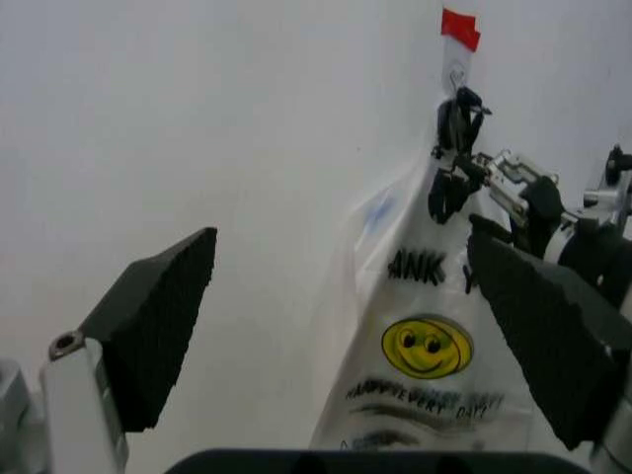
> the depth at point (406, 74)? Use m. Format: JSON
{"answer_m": 0.411}
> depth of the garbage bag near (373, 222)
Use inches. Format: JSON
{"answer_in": 16.5}
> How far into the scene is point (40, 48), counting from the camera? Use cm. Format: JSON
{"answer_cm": 31.9}
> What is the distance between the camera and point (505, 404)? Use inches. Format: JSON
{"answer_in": 17.6}
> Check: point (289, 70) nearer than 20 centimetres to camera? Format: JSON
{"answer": false}
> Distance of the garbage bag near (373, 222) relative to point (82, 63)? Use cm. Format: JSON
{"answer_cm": 35.3}
